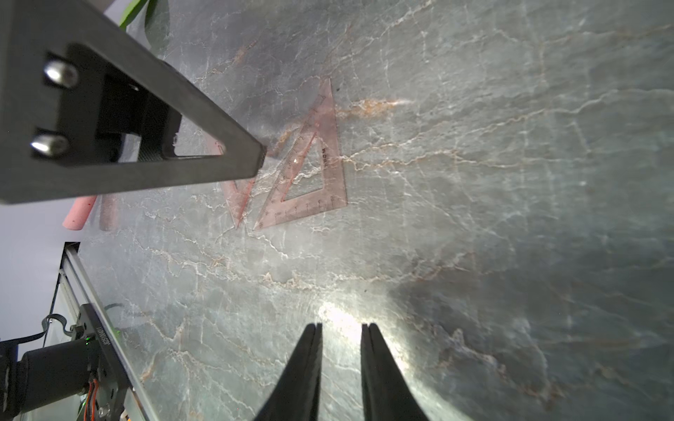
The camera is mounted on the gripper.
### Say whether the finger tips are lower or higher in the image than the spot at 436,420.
higher

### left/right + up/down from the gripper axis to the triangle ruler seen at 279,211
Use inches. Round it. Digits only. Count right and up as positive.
-2, 0

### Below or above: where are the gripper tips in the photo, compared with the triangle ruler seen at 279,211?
below

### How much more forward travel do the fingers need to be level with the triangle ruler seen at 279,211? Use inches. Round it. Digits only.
4

